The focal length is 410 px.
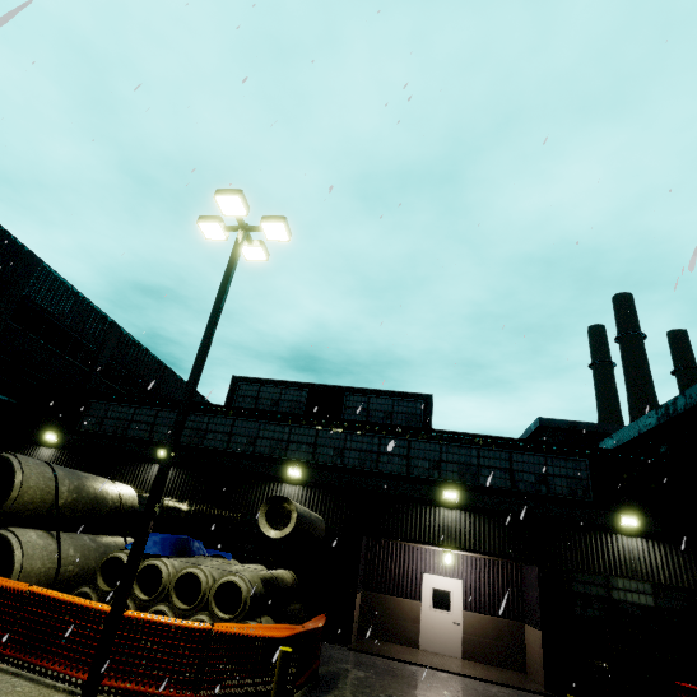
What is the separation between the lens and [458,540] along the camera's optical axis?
1511 cm

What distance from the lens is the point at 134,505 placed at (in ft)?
49.0

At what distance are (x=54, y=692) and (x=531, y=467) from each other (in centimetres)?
1527

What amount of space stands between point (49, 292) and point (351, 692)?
26063 mm

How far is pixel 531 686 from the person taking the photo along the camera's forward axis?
13200 millimetres

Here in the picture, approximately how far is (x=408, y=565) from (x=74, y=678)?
40.2 feet

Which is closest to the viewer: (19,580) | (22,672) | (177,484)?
(22,672)

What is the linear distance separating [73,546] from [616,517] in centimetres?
1754

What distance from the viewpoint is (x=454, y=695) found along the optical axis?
10.9 metres

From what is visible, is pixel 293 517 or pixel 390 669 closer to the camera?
pixel 293 517

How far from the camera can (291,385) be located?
21.9 metres

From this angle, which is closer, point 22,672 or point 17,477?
point 22,672

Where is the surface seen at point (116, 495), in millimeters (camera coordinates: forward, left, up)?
(14070, 8240, -5203)

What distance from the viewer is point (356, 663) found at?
1211 cm

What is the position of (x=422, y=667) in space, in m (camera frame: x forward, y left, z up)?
(13.17, -2.27, -10.03)

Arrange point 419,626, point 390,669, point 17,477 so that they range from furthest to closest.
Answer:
point 419,626, point 390,669, point 17,477

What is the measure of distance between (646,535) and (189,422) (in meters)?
18.1

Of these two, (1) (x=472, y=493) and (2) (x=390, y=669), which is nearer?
(2) (x=390, y=669)

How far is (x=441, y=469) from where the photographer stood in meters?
16.4

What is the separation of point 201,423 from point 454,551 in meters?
11.6

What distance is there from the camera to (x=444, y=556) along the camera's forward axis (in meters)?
16.7

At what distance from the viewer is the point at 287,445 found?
17.5 metres

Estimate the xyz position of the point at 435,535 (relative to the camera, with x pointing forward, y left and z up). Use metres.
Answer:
(15.25, -3.11, -6.87)
